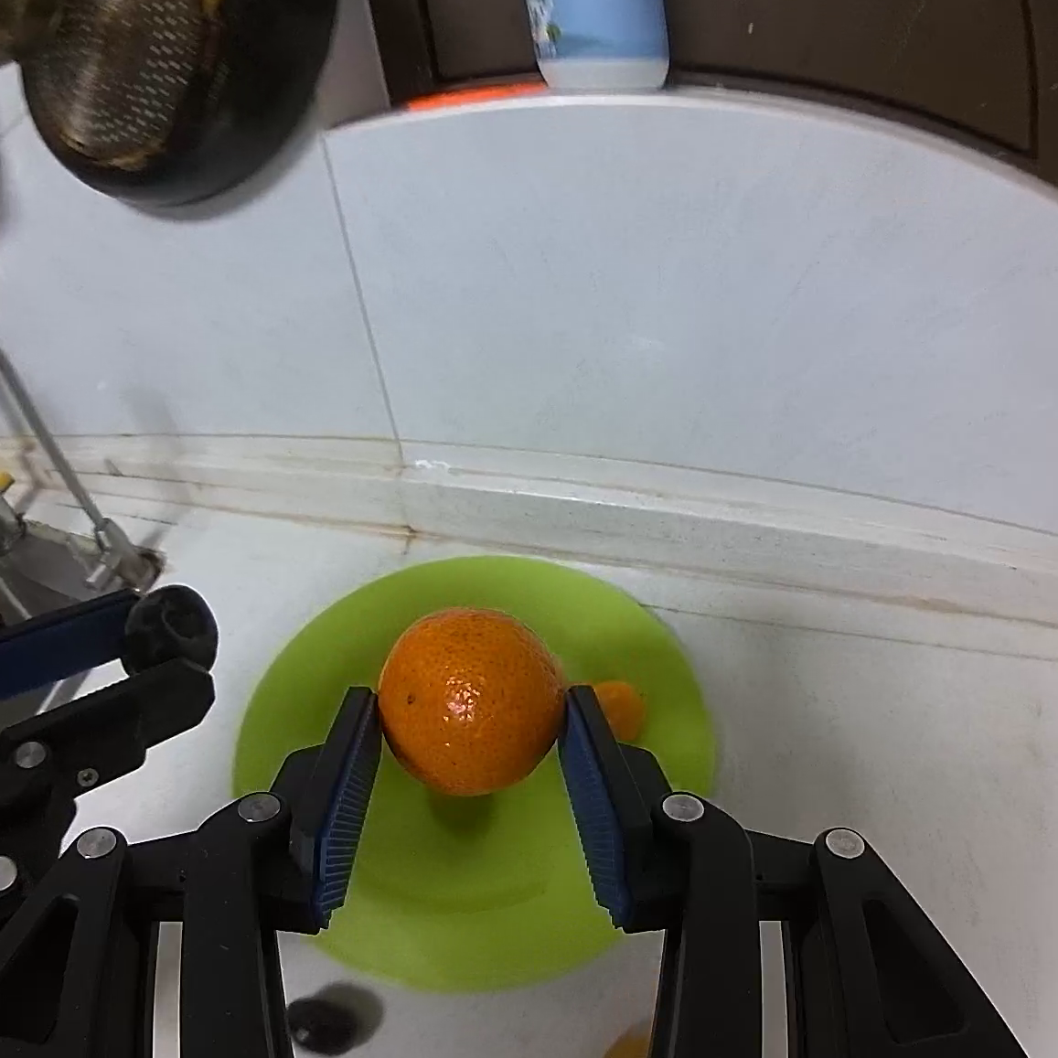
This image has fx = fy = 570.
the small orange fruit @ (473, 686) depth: 4 in
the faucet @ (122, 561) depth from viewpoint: 15 in
